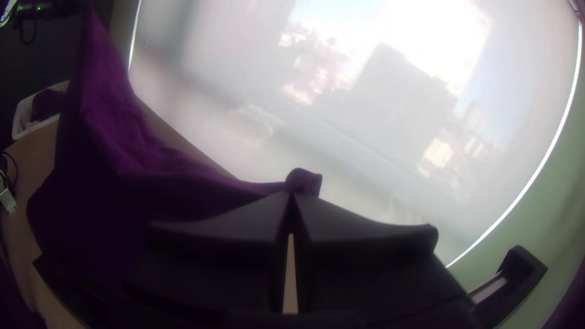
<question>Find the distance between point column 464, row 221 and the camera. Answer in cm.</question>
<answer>47.8</answer>
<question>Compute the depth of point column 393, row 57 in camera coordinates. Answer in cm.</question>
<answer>44.3</answer>
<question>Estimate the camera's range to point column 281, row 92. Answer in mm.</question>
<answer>599</answer>
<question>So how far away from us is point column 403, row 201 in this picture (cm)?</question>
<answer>55.5</answer>
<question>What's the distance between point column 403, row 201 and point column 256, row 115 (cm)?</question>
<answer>53.2</answer>
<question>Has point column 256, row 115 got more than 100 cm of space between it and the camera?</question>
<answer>no</answer>
